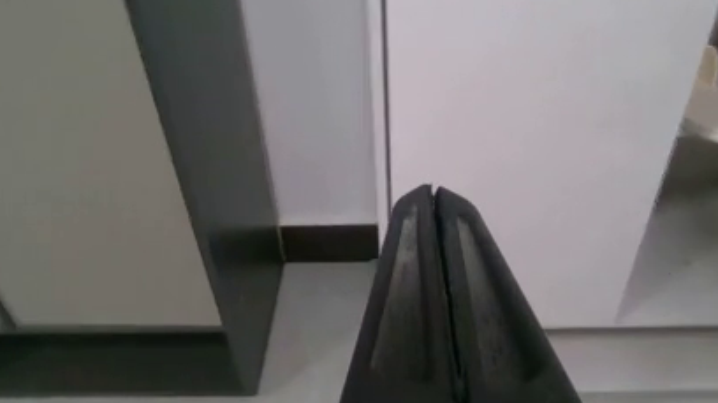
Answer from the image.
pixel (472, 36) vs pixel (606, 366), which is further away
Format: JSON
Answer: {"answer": "pixel (606, 366)"}
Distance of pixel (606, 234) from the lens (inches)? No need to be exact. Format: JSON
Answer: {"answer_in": 20}
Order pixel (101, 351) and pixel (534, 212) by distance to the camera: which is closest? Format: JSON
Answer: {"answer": "pixel (534, 212)"}
